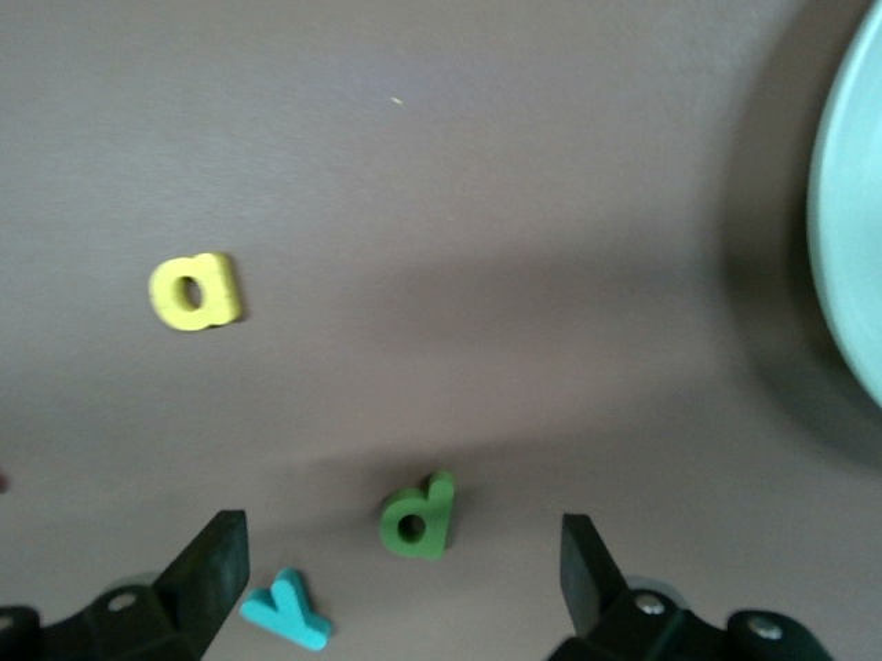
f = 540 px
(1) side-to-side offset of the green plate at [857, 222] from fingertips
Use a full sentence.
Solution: To line the gripper up with the green plate at [857, 222], it needs to move 0.140 metres right.
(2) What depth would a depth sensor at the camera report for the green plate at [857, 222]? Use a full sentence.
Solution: The distance between the camera and the green plate at [857, 222] comes out to 0.165 metres.
